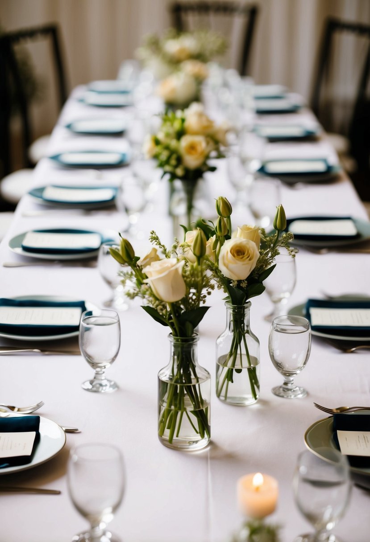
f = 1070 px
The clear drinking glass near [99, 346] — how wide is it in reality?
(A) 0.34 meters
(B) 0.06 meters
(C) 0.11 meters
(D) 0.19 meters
B
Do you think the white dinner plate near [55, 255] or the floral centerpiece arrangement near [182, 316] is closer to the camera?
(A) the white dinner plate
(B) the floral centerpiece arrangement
B
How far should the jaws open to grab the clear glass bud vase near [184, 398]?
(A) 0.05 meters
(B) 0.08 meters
B
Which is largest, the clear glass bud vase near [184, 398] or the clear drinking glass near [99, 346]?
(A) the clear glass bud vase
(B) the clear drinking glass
A
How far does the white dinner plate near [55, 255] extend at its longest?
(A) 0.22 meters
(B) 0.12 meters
A
